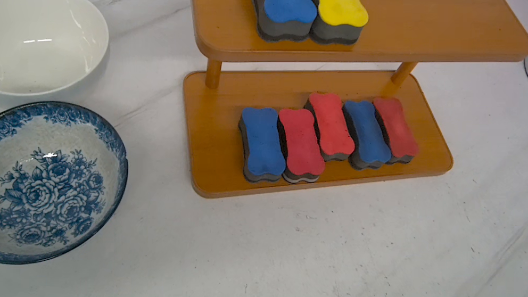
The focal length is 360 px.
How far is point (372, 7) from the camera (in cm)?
28.5
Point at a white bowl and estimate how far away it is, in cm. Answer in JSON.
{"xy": [29, 40], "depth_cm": 34.3}
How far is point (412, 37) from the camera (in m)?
0.278
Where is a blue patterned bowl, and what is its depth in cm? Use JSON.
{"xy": [36, 173], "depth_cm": 29.8}
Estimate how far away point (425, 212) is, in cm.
37.6
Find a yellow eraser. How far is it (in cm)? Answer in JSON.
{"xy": [341, 9], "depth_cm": 24.8}
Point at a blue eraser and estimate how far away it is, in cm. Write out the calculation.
Pixel: (373, 153)
Endpoints: (363, 100), (371, 167)
Size in pixels = sqrt((371 - 363)^2 + (167 - 100)^2) = 67 px
True size: about 7.2 cm
Distance = focal length * true size / size in pixels = 360 * 7.2 / 67 = 38.7 cm
